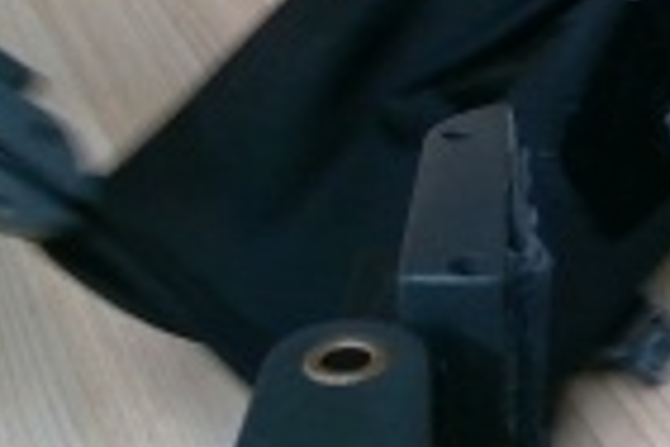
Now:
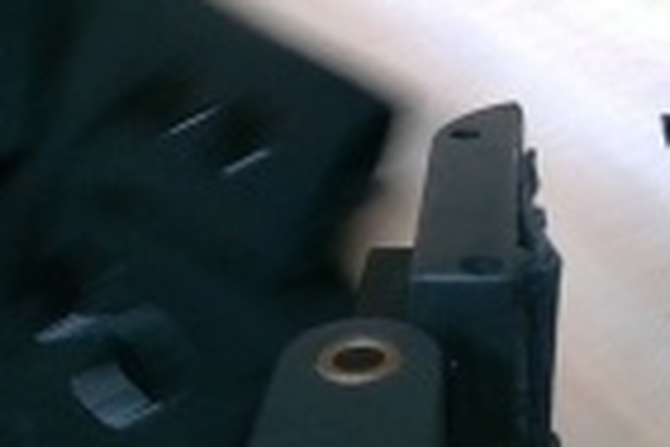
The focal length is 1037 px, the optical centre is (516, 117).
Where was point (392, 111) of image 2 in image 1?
out of view
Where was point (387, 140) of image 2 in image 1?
out of view
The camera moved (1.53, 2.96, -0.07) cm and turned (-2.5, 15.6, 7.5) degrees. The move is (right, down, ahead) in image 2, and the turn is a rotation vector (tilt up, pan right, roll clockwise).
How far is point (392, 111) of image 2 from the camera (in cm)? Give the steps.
In image 1: out of view, so can't triangulate
Depth ≈ 16.7 cm
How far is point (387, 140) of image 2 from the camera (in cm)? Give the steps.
In image 1: out of view, so can't triangulate
Depth ≈ 16.5 cm
